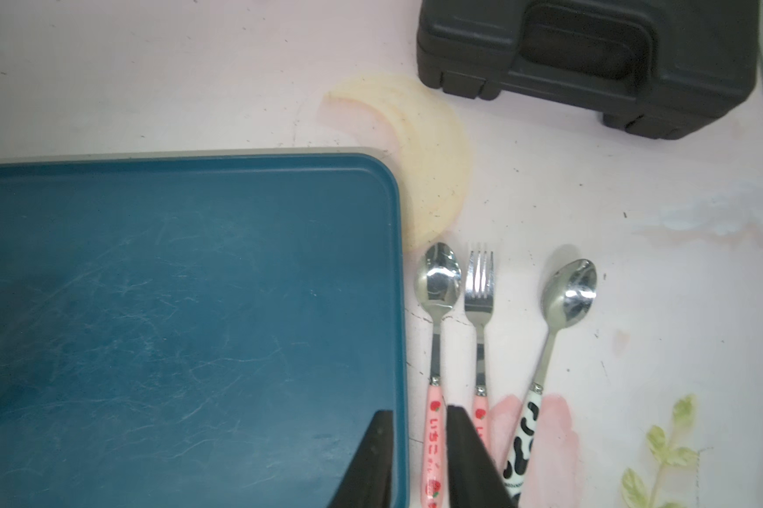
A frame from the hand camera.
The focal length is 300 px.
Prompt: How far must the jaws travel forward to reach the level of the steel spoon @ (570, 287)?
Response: Along the gripper's pointing direction, the steel spoon @ (570, 287) lies ahead of the fingertips by 127 millimeters.

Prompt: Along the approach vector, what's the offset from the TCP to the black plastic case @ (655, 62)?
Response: In the gripper's forward direction, the gap from the tips to the black plastic case measures 180 millimeters.

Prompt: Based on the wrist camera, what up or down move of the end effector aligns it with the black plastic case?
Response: To line the gripper up with the black plastic case in its own frame, it must move 110 millimeters up.

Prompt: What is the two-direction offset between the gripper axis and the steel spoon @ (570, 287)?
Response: The in-plane displacement from the gripper axis to the steel spoon @ (570, 287) amounts to 114 millimeters right and 29 millimeters down.

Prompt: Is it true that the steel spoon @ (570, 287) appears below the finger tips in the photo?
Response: No.

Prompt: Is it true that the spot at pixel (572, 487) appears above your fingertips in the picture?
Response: No.

